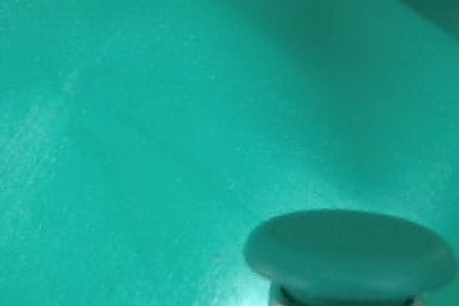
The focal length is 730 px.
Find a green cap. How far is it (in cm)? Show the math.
Pixel: (344, 264)
Edges: (250, 265), (455, 265)
Apparent size = 455 − 250 = 205 px
True size ≈ 3.8 cm
Distance = focal length × true size ÷ apparent size = 730 × 3.8 ÷ 205 = 13.5 cm
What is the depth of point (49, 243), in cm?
27.6
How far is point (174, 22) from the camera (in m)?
0.256
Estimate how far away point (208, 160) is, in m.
0.263
